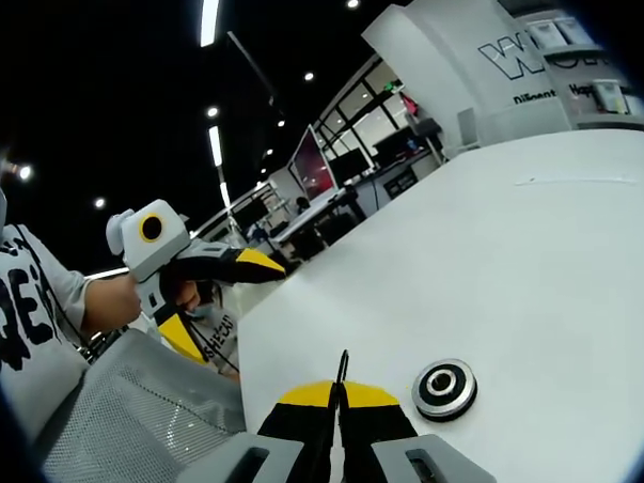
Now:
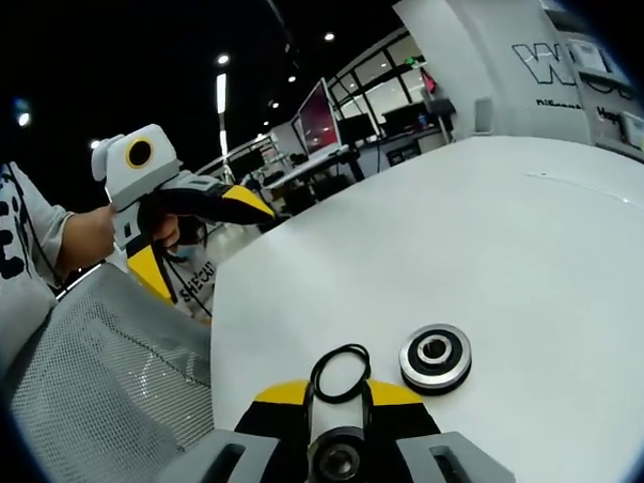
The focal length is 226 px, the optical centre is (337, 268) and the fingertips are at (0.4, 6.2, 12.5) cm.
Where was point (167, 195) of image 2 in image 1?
[183, 263]
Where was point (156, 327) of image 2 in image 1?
[185, 384]
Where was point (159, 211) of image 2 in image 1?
[178, 279]
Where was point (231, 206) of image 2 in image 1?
[245, 268]
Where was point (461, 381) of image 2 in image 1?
[468, 407]
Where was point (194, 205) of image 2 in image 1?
[211, 271]
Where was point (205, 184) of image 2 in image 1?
[218, 250]
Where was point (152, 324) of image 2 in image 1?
[182, 382]
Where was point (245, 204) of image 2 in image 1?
[258, 265]
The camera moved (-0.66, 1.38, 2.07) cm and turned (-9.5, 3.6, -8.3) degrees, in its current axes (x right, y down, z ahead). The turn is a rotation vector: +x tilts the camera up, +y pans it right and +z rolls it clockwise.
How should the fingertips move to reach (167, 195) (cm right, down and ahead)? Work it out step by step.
Same point in image 1: (183, 263)
Lens distortion: too large to triangulate
Depth by eye ≈ 16.1 cm
Right of the camera ≈ -16.2 cm
Down from the camera ≈ -6.9 cm
From the fingertips = (right, down, depth) - fingertips = (-16.2, -6.9, 16.1) - (0.4, 6.2, 12.5) = (-16.6, -13.1, 3.6) cm
Between the fingers? no
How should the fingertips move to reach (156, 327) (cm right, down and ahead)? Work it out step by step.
Same point in image 1: (185, 384)
Lens distortion: too large to triangulate
Depth by eye ≈ 20.5 cm
Right of the camera ≈ -22.3 cm
Down from the camera ≈ 7.3 cm
From the fingertips = (right, down, depth) - fingertips = (-22.3, 7.3, 20.5) - (0.4, 6.2, 12.5) = (-22.7, 1.1, 8.0) cm
Between the fingers? no
